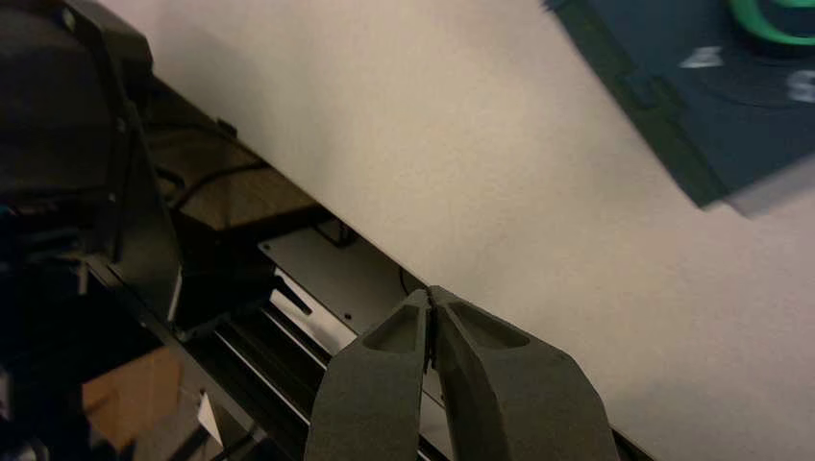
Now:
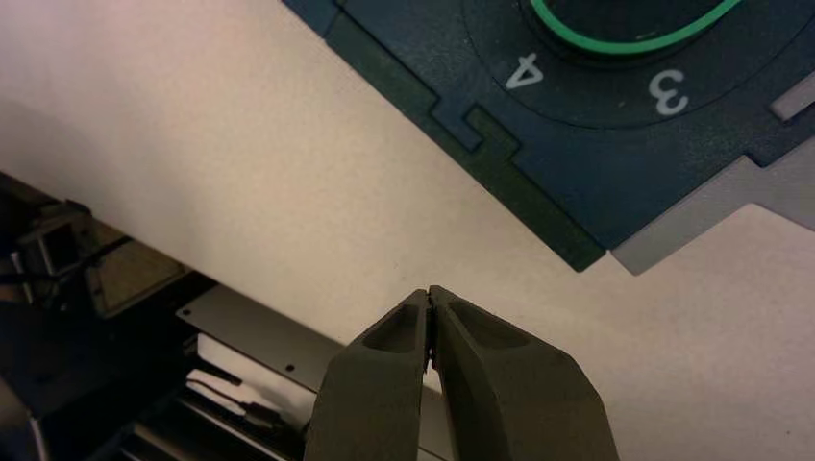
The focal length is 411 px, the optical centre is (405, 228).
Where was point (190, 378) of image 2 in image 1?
[273, 296]
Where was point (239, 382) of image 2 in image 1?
[309, 313]
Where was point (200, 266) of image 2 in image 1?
[319, 195]
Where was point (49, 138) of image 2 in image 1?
[222, 65]
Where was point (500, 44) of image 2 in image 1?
[691, 36]
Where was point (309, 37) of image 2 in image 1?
[485, 22]
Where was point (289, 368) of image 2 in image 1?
[347, 316]
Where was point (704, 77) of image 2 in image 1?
out of view
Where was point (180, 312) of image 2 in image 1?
[261, 245]
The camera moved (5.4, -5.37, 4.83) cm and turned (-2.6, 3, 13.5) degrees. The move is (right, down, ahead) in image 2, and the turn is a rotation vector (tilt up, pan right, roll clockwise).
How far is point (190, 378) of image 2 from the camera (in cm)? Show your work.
Match in image 1: (273, 296)
Lens distortion: small
Without the rotation = (273, 296) rotated by (2.6, -3, -13.5) degrees = (268, 310)
Shift in x = 268 - 190 = 78 px
Pixels from centre = 268 - 405 = -137 px
Depth = (focal length × move right - pixels from centre × move ahead) / shift = (411 × 5.4 - (-137) × 4.83) / 78 = (2219.4 - (-661.71)) / 78 = 2881.11 / 78 = 36.9 cm
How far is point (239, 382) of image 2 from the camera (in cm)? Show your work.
Match in image 1: (309, 313)
Lens distortion: small
Without the rotation = (309, 313) rotated by (2.6, -3, -13.5) degrees = (308, 317)
Shift in x = 308 - 239 = 69 px
Pixels from centre = 308 - 405 = -97 px
Depth = (focal length × move right - pixels from centre × move ahead) / shift = (411 × 5.4 - (-97) × 4.83) / 69 = (2219.4 - (-468.51)) / 69 = 2687.91 / 69 = 39.0 cm
